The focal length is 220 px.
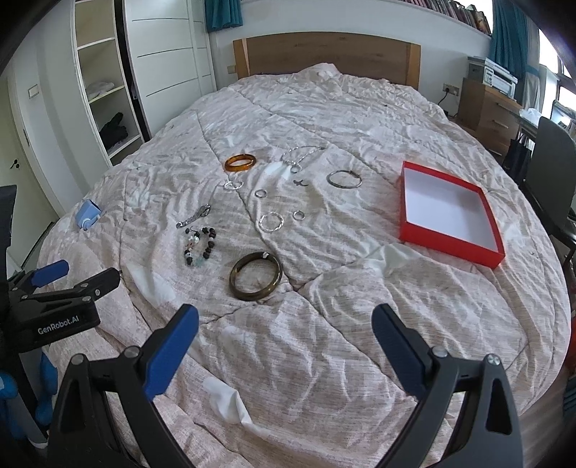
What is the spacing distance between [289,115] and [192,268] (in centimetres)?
68.1

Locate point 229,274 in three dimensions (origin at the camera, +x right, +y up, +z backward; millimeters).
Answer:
(-80, -46, -308)

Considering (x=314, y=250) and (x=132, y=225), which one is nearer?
(x=314, y=250)

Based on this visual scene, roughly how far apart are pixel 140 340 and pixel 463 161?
0.857 metres

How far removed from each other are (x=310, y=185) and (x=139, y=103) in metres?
1.325

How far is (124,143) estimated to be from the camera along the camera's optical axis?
40.02 inches

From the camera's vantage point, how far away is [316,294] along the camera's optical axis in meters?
0.264

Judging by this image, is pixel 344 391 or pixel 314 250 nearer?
pixel 344 391

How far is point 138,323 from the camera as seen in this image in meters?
0.244

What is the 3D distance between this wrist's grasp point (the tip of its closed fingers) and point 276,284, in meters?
0.152

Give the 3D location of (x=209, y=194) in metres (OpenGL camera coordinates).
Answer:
(-0.151, 0.095, -0.418)

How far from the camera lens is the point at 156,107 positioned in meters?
1.072

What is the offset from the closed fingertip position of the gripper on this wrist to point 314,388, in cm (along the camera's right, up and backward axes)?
(2.8, -11.2, -5.9)

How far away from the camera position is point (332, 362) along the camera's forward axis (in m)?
0.199

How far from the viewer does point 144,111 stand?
0.986m

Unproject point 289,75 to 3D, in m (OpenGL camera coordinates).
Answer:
(0.029, 1.143, -1.203)

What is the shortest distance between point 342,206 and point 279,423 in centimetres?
33.4

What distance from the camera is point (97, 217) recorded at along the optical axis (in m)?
0.458

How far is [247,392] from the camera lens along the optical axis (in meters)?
0.203

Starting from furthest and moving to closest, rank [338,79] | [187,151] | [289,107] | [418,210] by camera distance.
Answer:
[338,79], [289,107], [187,151], [418,210]

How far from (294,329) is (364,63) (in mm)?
1941

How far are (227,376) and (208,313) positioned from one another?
0.085m

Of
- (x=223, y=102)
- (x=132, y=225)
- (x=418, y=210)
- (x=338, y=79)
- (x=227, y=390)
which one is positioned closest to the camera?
(x=227, y=390)

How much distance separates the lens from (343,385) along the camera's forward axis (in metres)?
0.182

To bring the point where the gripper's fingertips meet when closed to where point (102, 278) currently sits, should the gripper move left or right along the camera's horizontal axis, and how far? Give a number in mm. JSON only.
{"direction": "left", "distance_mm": 152}

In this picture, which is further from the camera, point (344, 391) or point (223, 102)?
point (223, 102)

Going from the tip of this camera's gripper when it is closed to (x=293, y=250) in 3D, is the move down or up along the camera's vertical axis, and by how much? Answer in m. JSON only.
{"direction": "up", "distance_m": 0.026}
